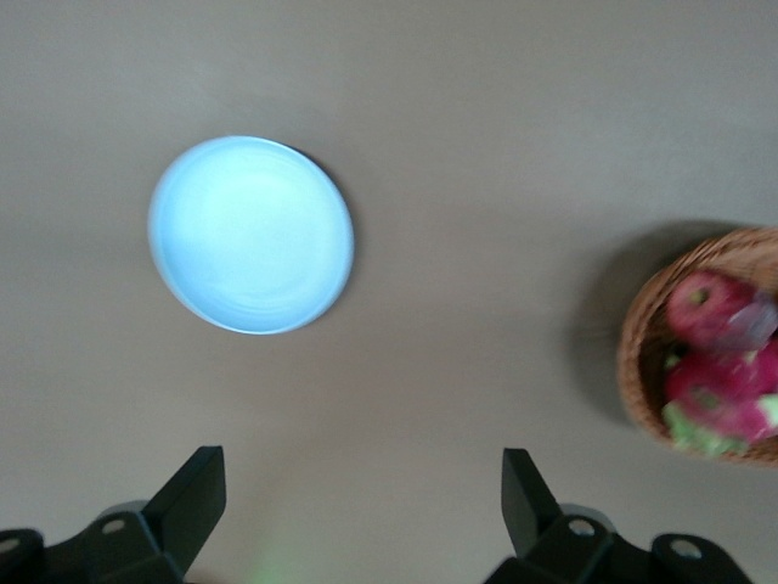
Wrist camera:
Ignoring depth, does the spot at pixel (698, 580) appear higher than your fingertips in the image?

no

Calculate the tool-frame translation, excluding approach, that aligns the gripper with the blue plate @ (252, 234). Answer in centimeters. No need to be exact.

13 centimeters left; 10 centimeters up

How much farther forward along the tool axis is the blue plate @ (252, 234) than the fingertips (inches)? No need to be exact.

13 inches

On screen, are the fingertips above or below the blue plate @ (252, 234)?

below

